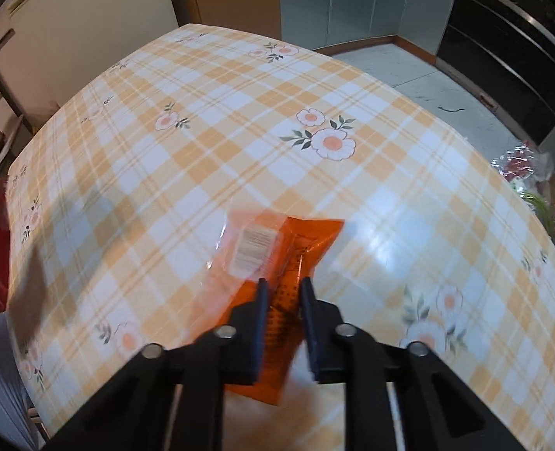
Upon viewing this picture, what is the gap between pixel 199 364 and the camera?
0.199 ft

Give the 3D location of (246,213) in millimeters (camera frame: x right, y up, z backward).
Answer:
(-23, 9, -172)

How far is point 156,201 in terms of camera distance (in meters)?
0.18

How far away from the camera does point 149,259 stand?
162 mm

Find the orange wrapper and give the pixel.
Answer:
(267,246)

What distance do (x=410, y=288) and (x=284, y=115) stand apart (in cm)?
18.5

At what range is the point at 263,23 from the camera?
63.6 cm

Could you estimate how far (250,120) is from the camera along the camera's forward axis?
0.21m

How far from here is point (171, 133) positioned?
0.703 ft

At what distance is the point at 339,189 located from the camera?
17.6 centimetres

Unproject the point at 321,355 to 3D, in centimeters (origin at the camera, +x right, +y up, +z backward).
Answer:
(1.4, -4.2, -6.8)

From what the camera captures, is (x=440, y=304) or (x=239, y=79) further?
(x=239, y=79)

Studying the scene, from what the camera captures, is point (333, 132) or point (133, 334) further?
point (333, 132)

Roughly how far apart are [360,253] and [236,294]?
8.7 centimetres

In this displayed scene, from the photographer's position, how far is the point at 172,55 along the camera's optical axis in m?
0.31

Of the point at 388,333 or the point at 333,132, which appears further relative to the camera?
the point at 333,132

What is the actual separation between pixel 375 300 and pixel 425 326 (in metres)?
0.04

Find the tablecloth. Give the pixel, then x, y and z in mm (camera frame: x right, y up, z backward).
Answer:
(244,142), at (-29, 73, -200)

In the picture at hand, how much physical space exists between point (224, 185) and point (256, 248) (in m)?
0.06
